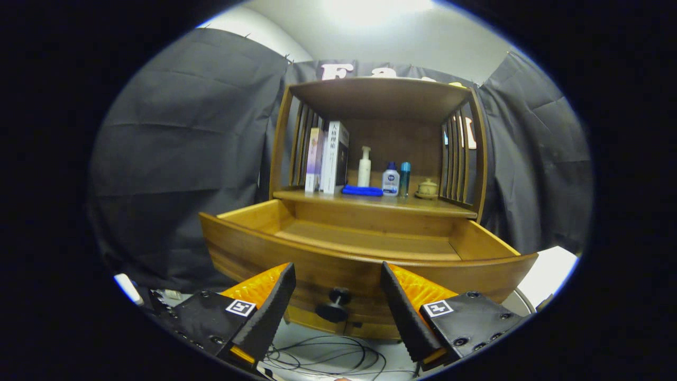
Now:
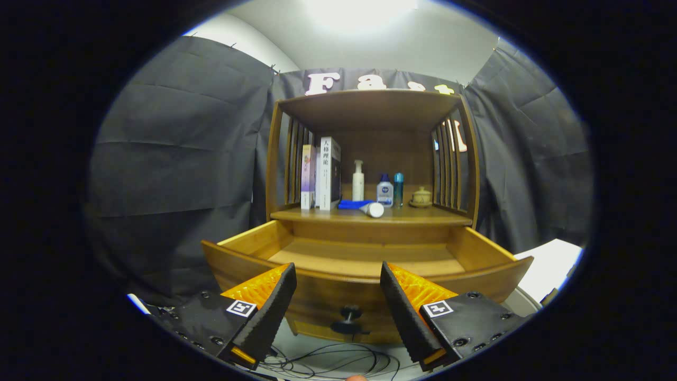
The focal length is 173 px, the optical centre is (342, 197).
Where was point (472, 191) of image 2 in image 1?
[478, 188]
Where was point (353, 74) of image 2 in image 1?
[366, 66]
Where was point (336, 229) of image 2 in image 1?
[338, 213]
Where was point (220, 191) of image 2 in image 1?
[227, 173]
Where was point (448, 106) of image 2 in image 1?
[459, 98]
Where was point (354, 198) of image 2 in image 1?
[359, 183]
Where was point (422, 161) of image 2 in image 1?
[431, 153]
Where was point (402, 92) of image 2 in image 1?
[413, 82]
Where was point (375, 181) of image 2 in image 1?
[382, 169]
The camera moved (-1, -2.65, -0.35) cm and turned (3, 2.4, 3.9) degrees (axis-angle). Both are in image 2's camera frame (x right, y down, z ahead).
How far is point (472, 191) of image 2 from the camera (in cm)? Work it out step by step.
In image 1: (478, 188)
Lens distortion: too large to triangulate
Depth by eye ≈ 35.1 cm
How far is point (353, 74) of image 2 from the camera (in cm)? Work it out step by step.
In image 1: (366, 66)
Lens distortion: too large to triangulate
Depth by eye ≈ 113.0 cm
